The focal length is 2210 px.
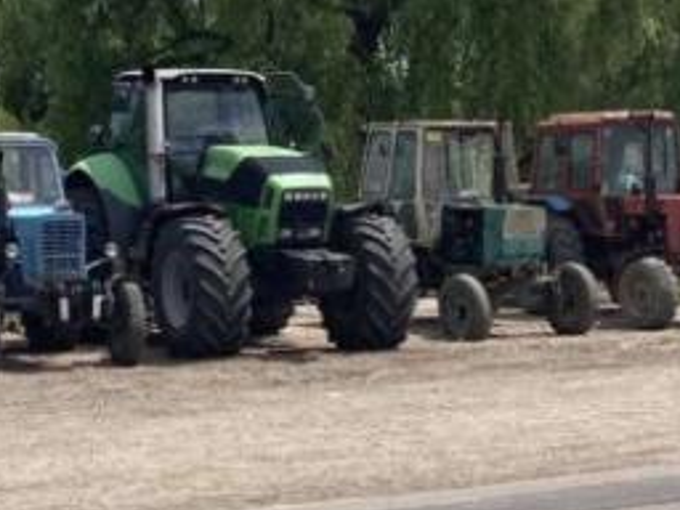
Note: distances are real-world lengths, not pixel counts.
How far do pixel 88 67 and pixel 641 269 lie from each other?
9.32 meters

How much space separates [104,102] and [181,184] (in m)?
9.36

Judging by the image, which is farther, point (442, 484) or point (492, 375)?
point (492, 375)

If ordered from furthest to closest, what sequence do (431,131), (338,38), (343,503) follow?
(338,38) > (431,131) > (343,503)

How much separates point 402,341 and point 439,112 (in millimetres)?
9328

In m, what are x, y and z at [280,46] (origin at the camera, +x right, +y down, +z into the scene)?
(-0.82, -2.86, 30.32)

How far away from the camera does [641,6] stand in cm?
3024

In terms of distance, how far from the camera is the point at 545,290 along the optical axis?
24.4 metres

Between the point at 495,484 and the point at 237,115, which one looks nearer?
the point at 495,484

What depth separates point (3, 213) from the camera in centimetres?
2124

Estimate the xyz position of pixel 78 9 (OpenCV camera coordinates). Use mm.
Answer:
(-3611, -3392, 30389)

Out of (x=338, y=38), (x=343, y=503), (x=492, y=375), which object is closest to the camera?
(x=343, y=503)

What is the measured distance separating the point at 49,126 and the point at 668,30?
30.0 ft

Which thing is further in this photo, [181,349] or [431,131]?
[431,131]

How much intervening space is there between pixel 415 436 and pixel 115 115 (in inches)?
323

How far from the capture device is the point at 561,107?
31.7 meters

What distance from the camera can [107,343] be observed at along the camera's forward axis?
22.1 metres

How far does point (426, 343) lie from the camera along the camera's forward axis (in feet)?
76.2

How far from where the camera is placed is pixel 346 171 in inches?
1258

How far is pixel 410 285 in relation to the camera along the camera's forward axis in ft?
71.7

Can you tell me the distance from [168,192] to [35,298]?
1849 millimetres

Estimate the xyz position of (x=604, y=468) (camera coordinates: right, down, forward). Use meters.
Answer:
(1.63, 1.32, 13.70)

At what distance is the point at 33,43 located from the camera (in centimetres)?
3019
